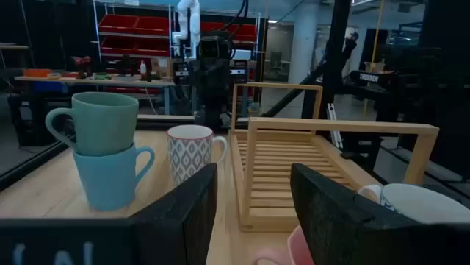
For the handle at [61, 110] to have a smaller x coordinate than the pink mug at [297, 249], which way must the x-axis increase across the image: left or right?
A) right B) left
Answer: A)
Is pulling the grey-patterned mug at [192, 139] to the left in the photo a way to move it away from the pink mug at [297, 249]?
A) yes B) no
Answer: A)
In a left-right flipped copy of this picture, which side would the grey-patterned mug at [192, 139] be on relative to the handle at [61, 110], left or right?
A) right B) left
Answer: B)
Suppose a cable pulls the pink mug at [297, 249] and the grey-patterned mug at [192, 139] toward the lens at the same speed. Does the grey-patterned mug at [192, 139] arrive first?
A) no B) yes
Answer: A)
